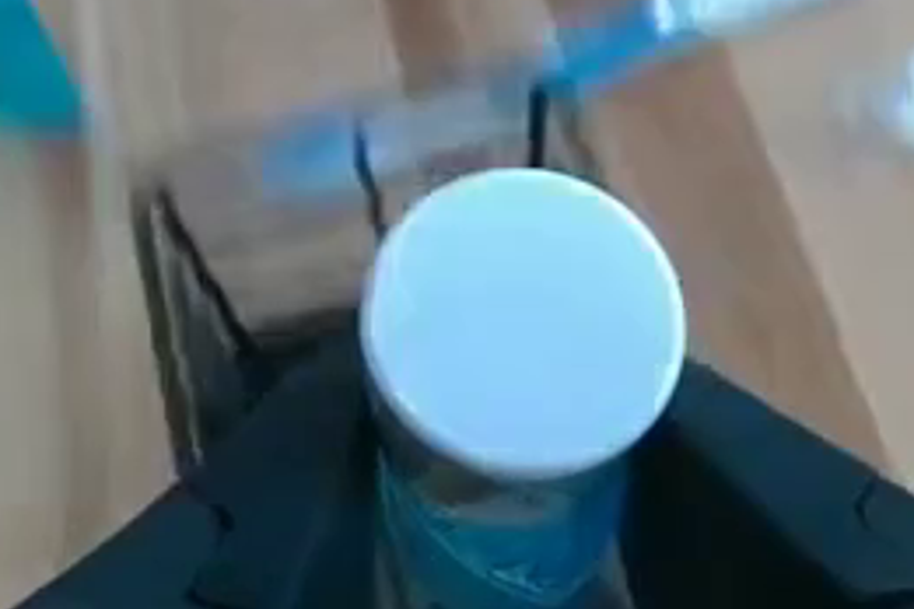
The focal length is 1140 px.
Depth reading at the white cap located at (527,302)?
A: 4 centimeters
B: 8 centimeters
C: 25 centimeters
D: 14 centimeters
B: 8 centimeters
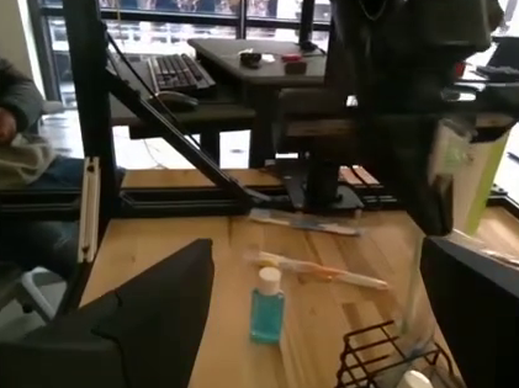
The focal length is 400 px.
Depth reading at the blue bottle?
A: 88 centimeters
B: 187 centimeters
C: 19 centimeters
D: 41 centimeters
D: 41 centimeters
